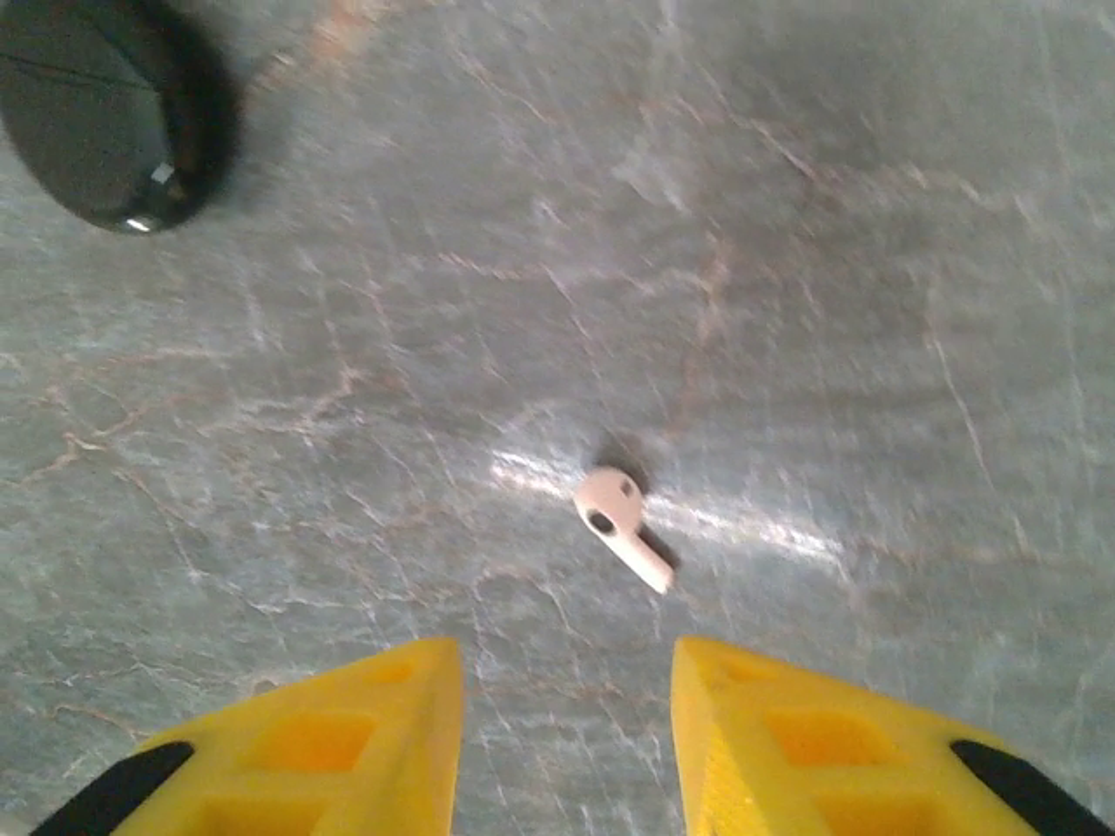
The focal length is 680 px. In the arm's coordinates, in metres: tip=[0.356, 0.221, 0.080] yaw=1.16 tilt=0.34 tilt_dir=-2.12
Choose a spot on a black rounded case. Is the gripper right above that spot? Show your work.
Black rounded case: at (108, 108)
Where the gripper would land: (660, 470)
Error right in the picture ≈ -0.106 m
Error up in the picture ≈ 0.071 m
Picture right, in the arm's axes = (cos(yaw), sin(yaw)) = (cos(1.16), sin(1.16)) = (0.399, 0.917)
Picture up, in the arm's axes = (-sin(yaw), cos(yaw)) = (-0.917, 0.399)
Move = error right × picture right + error up × picture up = -0.106 × (0.399, 0.917) + 0.071 × (-0.917, 0.399) = (-0.107, -0.069) m
Target = tip + move = (0.356, 0.221) + (-0.107, -0.069) = (0.249, 0.152) m
Length of the move = √((-0.107)² + (-0.069)²) = 0.127 m
Lined up (within 0.02 m)? 0.127 ≥ 0.02, so no
